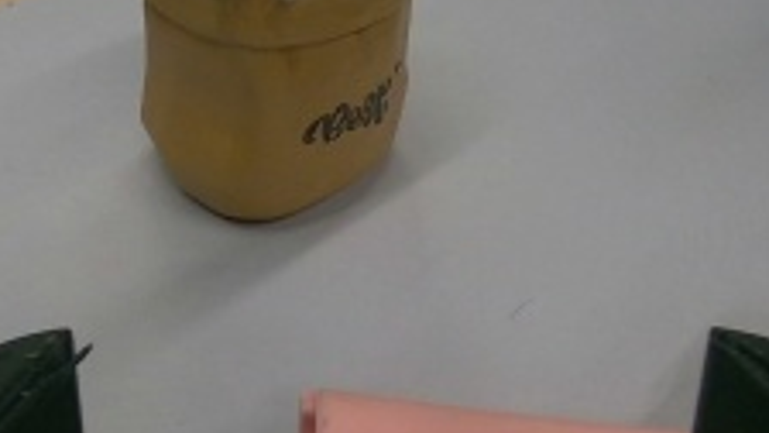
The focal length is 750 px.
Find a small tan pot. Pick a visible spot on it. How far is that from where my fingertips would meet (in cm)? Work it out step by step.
Where the fingertips would meet: pixel (373, 373), depth ≈ 11.4 cm
Small tan pot: pixel (276, 80), depth ≈ 19.7 cm
Forward = object depth − fingertip depth = 19.7 − 11.4 = 8.3 cm
Right of the fingertips ≈ -1.8 cm
Down from the fingertips ≈ -7.2 cm
Straight-line distance = √(forward² + right² + down²) = √(8.3² + (-1.8)² + (-7.2)²) = 11.1 cm
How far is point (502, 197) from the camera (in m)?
0.247
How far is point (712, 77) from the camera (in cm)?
29.4
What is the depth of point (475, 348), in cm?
20.8
